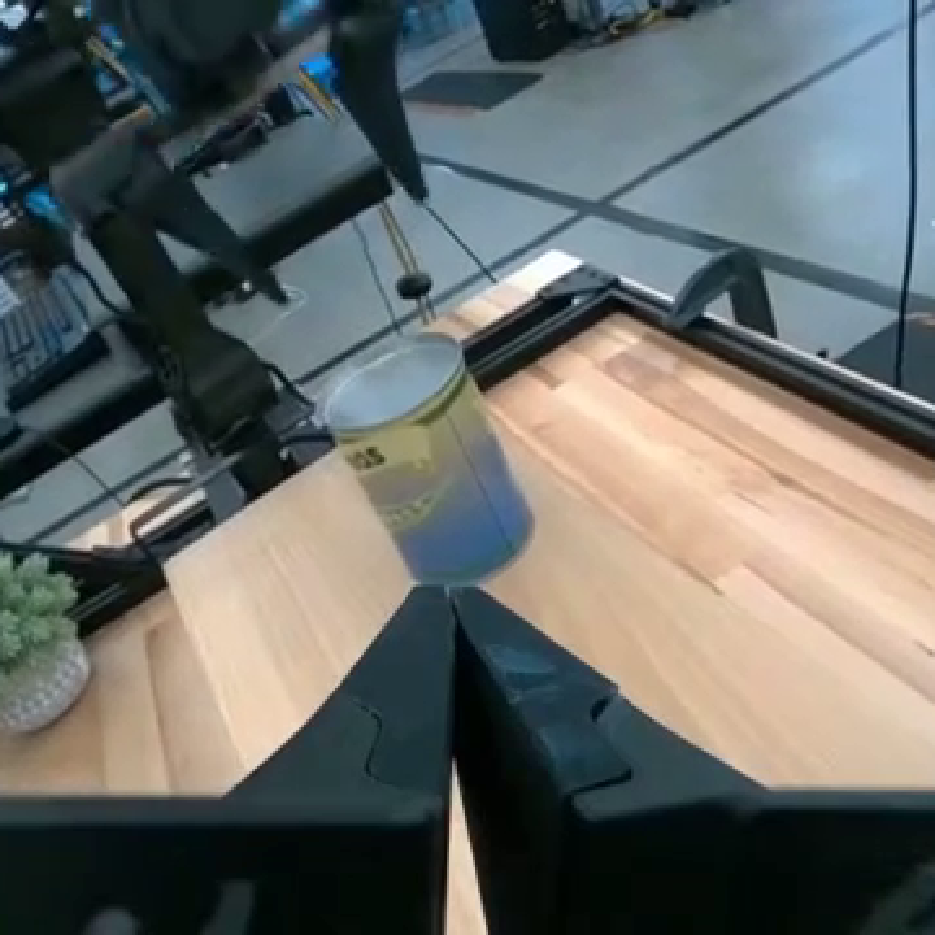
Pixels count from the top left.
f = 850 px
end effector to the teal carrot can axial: 9.0 inches.
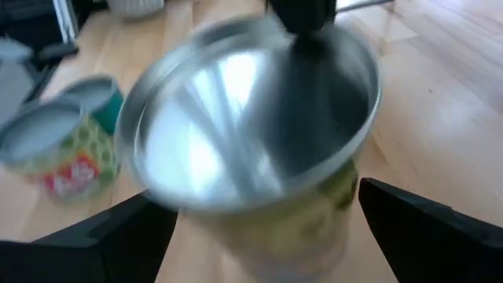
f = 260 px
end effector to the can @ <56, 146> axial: 2.2 inches.
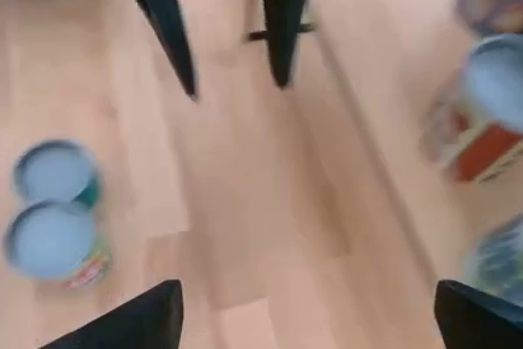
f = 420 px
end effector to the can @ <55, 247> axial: 7.4 inches.
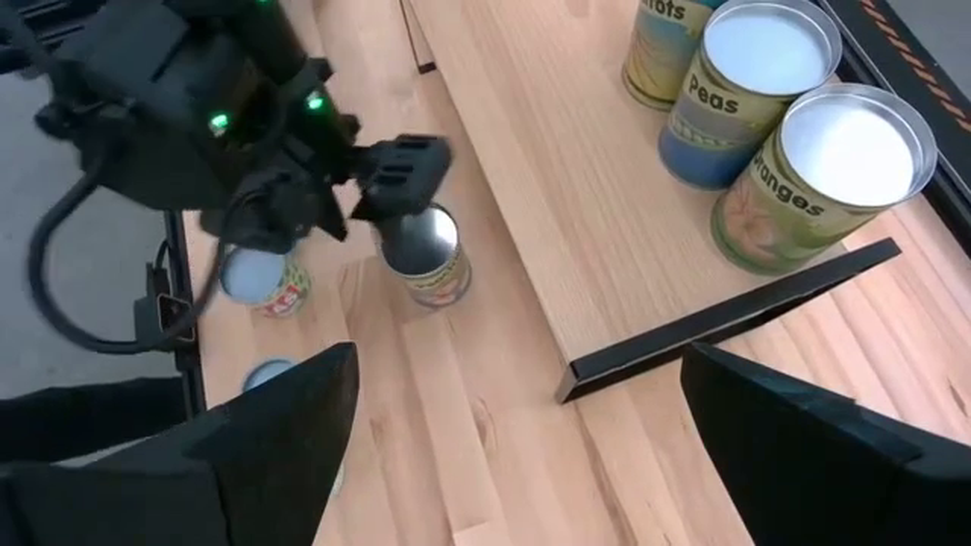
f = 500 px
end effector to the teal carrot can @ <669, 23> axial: 9.2 inches.
